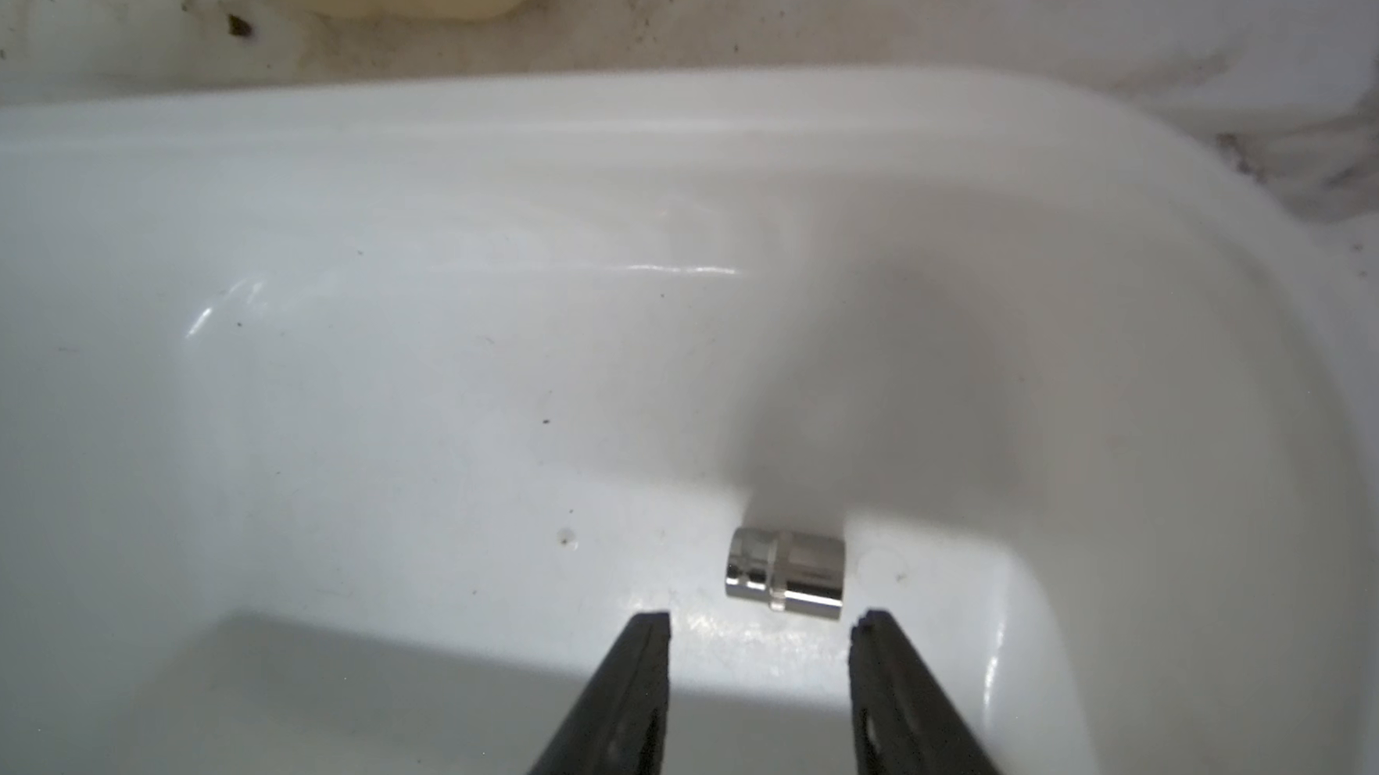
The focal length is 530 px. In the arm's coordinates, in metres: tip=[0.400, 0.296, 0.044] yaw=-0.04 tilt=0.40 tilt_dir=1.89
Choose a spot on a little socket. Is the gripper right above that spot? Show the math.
Little socket: pixel (786, 571)
Going straight down, the gripper lands at: (763, 580)
Offset right in the picture: about 0.006 m
Offset up in the picture: about 0.002 m
Picture right, in the arm's axes = (cos(yaw), sin(yaw)) = (cos(-0.04), sin(-0.04)) = (0.999, -0.040)
Picture up, in the arm's axes = (-sin(yaw), cos(yaw)) = (0.040, 0.999)
Move = offset right * picture right + offset up * picture up = 0.006 * (0.999, -0.040) + 0.002 * (0.040, 0.999) = (0.006, 0.002) m
Goal = tip + move = (0.400, 0.296) + (0.006, 0.002) = (0.406, 0.298) m
Distance to move = sqrt(0.006^2 + 0.002^2) = 0.006 m
Lined up (within 0.02 m)? 0.006 < 0.02, so yes
